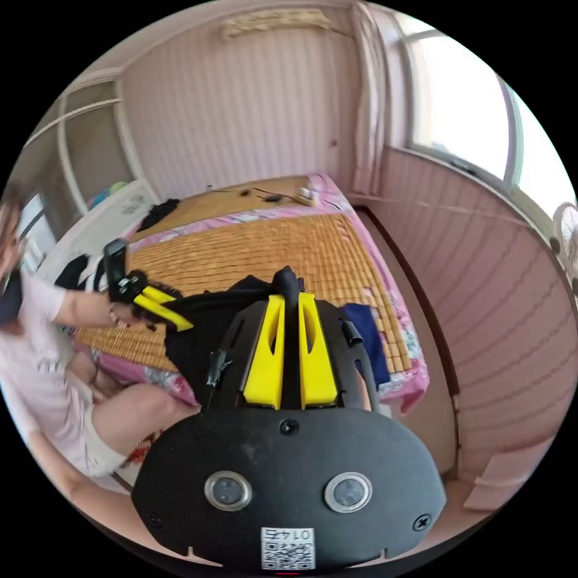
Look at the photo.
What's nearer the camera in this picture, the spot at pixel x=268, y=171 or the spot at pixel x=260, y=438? the spot at pixel x=260, y=438
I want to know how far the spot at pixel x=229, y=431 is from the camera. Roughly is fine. 4 centimetres
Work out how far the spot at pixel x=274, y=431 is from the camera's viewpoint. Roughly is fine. 4 centimetres
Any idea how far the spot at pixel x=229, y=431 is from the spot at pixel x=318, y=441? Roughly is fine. 3 centimetres
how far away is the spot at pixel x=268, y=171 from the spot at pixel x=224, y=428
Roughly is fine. 204 centimetres
